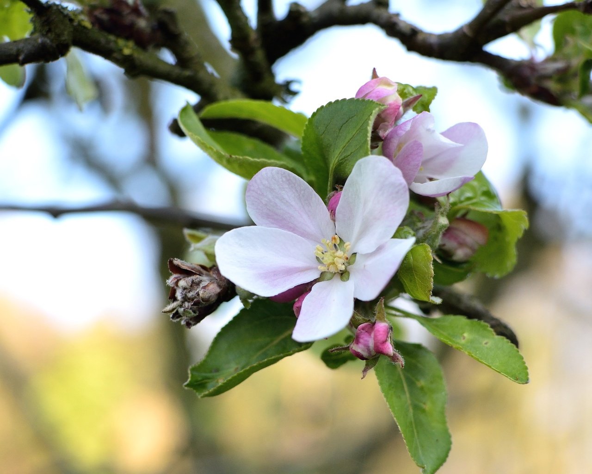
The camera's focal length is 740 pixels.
the dried bud husk @ (195, 291) span across: 13 mm
Euclidean distance the green leaf @ (246, 347) to the white petal @ (265, 259): 31 mm
the white petal @ (265, 259) real-world length: 21 mm
range to the dried bud husk @ (195, 291): 160 mm
the white petal @ (265, 259) est. width: 14 mm
the white flower @ (320, 241) grasp width: 40 mm
